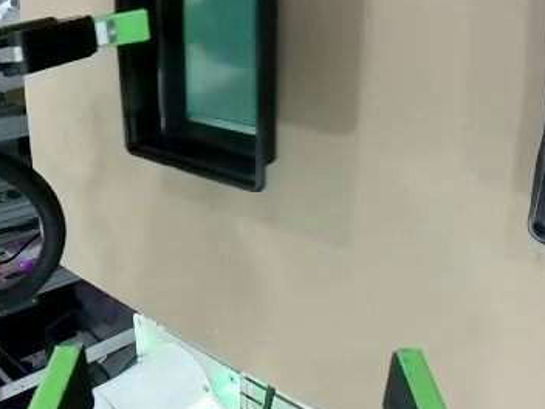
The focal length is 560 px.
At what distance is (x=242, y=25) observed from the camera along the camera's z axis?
1.168 feet

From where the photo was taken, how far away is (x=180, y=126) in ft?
1.40

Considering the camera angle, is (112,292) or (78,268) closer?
(112,292)

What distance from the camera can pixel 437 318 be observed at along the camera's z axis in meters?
0.34

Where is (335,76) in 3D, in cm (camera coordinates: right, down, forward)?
(4.2, -8.3, 35.5)

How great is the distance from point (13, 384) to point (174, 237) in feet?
5.23

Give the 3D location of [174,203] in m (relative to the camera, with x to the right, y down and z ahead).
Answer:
(-0.090, -0.001, 0.501)

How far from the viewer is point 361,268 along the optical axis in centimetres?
37.8

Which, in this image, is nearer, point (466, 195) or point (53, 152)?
point (466, 195)

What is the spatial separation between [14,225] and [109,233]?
1.13m

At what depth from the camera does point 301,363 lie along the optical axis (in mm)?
439

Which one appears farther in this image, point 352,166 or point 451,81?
point 352,166

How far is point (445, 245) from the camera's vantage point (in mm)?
331

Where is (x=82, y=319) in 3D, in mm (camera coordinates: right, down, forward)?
(-957, 588, 2655)

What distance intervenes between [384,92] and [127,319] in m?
2.22

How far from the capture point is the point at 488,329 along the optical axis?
1.056 ft

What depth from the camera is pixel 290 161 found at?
0.40 m

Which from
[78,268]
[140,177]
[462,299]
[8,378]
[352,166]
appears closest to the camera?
[462,299]

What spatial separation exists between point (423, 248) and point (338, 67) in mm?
128

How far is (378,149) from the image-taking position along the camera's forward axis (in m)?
0.35

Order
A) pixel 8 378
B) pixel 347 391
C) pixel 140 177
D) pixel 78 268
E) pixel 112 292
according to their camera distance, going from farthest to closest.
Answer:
pixel 8 378 → pixel 78 268 → pixel 112 292 → pixel 140 177 → pixel 347 391

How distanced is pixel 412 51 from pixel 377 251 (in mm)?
133

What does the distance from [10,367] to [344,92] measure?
2032mm
